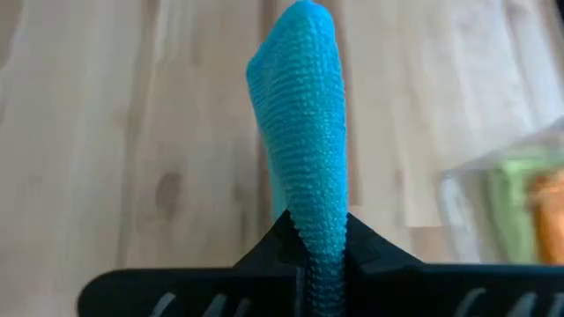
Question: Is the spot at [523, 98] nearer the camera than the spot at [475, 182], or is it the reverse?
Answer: the spot at [475, 182]

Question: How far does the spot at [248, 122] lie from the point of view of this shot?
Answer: about 232 mm

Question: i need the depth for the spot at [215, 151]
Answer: about 219 mm

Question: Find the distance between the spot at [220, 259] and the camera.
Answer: about 200 mm

